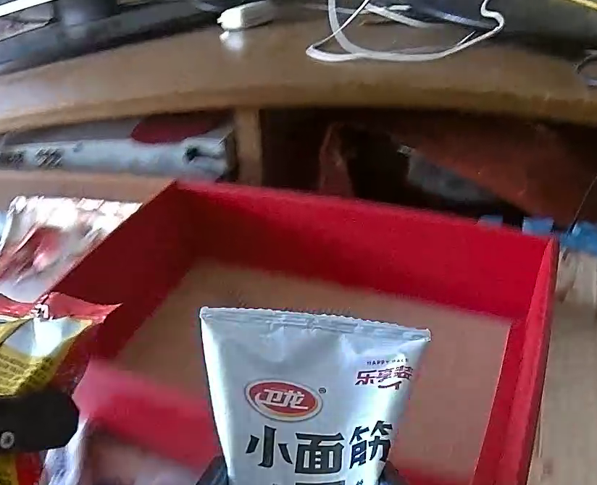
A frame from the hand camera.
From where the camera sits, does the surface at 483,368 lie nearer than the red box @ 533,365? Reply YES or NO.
NO
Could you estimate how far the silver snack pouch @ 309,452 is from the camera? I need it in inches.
4.8 inches from the camera.
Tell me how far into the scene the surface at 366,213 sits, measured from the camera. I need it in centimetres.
About 35.2 centimetres.
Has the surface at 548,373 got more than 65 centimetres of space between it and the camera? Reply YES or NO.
NO
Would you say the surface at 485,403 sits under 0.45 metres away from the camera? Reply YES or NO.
YES
